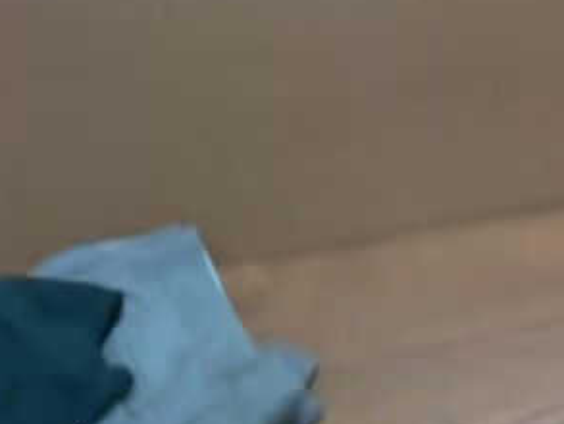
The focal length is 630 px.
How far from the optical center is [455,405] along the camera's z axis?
50.2 centimetres

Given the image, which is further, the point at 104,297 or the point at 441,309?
the point at 441,309

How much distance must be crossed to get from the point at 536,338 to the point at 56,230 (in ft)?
1.591

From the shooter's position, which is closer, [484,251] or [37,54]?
[37,54]

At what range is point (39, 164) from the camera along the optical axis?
63.3 centimetres

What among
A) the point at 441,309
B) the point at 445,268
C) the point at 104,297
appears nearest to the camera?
the point at 104,297

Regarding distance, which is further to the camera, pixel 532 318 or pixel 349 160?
pixel 349 160

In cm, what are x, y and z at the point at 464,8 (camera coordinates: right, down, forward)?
(16.3, -18.1, 54.6)

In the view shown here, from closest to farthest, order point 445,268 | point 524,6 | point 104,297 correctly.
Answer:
1. point 104,297
2. point 524,6
3. point 445,268

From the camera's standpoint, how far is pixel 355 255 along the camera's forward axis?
2.240 feet

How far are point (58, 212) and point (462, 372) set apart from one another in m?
0.423

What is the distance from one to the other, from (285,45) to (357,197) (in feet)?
0.596

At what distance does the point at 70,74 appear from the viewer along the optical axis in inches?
22.79

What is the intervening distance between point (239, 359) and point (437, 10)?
343mm

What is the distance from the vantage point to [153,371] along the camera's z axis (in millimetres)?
476

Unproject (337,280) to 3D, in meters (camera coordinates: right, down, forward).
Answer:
(0.060, 0.072, 0.657)

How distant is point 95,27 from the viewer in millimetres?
555

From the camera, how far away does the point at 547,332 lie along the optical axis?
54.1cm

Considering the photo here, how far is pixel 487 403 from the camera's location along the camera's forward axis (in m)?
0.496

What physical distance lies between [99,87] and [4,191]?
0.150m

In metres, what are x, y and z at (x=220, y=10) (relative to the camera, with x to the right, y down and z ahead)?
(-0.048, -0.167, 0.547)

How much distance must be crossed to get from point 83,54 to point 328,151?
230mm

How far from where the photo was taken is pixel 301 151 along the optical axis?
0.630m
